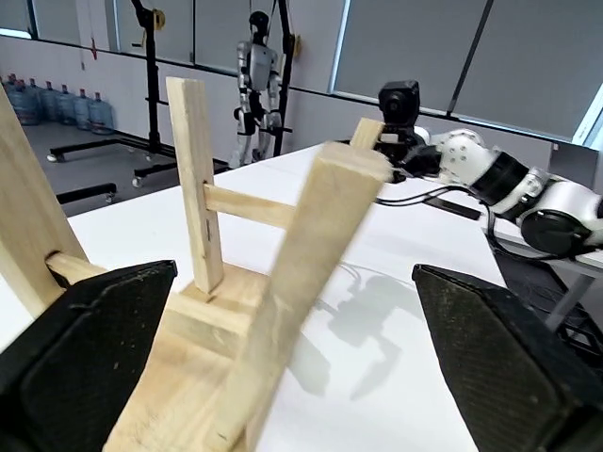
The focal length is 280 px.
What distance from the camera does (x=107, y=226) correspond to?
1.501 ft

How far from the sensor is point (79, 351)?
0.061m

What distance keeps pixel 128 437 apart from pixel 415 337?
31.4 centimetres

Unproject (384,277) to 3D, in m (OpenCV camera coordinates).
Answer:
(0.138, 0.051, 0.470)

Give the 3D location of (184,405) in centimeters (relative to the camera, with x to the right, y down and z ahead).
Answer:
(-9.5, 12.9, 23.4)

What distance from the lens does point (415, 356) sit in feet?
1.111

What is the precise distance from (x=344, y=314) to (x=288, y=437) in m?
0.170

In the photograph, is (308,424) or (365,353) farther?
(365,353)

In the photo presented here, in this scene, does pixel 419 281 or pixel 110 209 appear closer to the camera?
pixel 419 281

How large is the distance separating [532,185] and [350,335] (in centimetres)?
29.0

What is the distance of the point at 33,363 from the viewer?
55 mm

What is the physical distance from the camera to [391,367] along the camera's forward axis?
0.318 metres

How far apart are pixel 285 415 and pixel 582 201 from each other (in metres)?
0.409

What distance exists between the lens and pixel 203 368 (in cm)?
26.2

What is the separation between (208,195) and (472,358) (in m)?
0.238

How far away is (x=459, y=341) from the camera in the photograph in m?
0.072

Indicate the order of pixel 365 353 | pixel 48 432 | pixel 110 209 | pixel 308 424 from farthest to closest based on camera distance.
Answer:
pixel 110 209 > pixel 365 353 > pixel 308 424 > pixel 48 432

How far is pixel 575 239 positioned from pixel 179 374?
1.491ft

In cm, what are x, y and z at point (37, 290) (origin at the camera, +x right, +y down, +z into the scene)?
(-19.0, 3.1, 20.5)

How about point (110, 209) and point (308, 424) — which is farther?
point (110, 209)

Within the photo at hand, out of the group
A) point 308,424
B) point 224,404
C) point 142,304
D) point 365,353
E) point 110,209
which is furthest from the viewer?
point 110,209

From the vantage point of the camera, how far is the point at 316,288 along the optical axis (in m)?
0.125

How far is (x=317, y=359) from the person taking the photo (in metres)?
0.308
